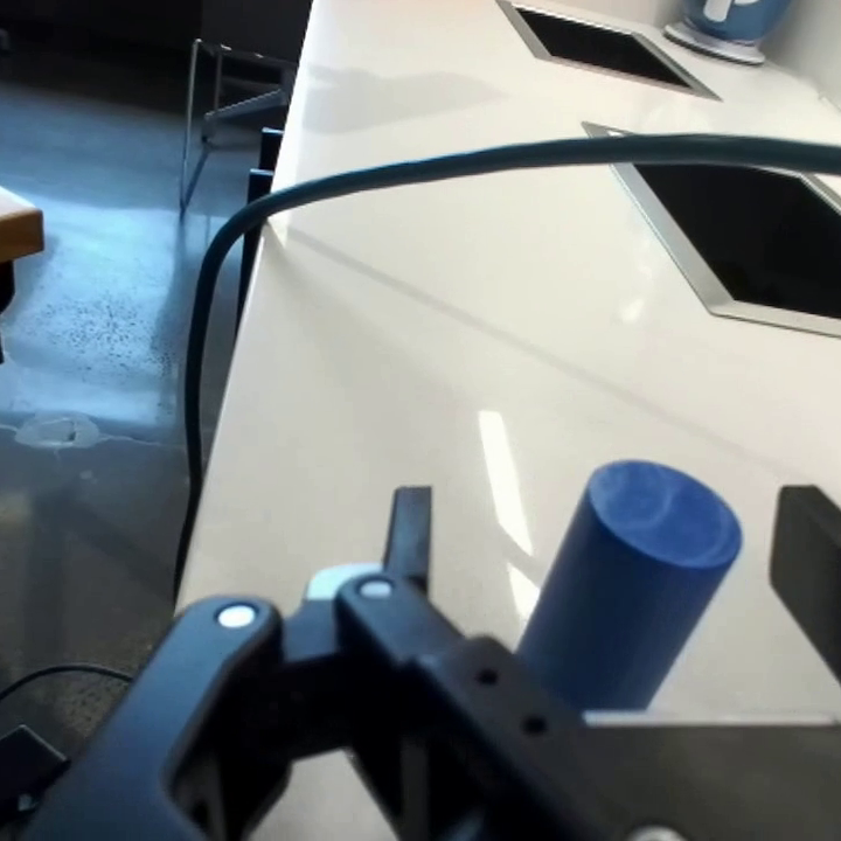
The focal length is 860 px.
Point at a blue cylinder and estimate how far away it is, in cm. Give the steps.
Pixel: (634, 584)
Opposite edges: (560, 549), (694, 629)
Size in pixels = sqrt((694 - 560)**2 + (629 - 549)**2) = 156 px
True size ~ 2.6 cm
Distance from the camera = focal length * true size / size in pixels = 860 * 2.6 / 156 = 14.3 cm
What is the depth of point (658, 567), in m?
0.134
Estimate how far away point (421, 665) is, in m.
0.096
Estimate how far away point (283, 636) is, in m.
0.116
